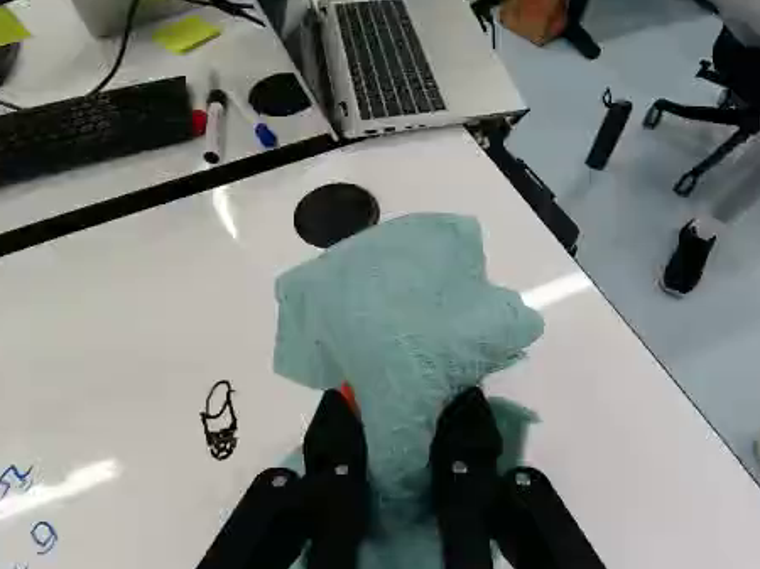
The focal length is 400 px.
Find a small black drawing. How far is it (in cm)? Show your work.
Position in the image: (222, 419)
Edges: (214, 384), (224, 460)
Size in pixels = √((224 - 214)² + (460 - 384)²) = 77 px
Actual size ≈ 6.1 cm
Distance from the camera = focal length × actual size / size in pixels = 400 × 6.1 / 77 = 31.7 cm
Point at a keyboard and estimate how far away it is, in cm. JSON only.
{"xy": [27, 151], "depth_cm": 42.8}
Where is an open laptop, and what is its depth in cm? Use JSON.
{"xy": [392, 54], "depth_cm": 53.4}
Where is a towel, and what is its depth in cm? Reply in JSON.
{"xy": [392, 311], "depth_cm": 13.7}
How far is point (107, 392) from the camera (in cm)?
33.3
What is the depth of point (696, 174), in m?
1.432
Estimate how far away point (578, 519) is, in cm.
28.2
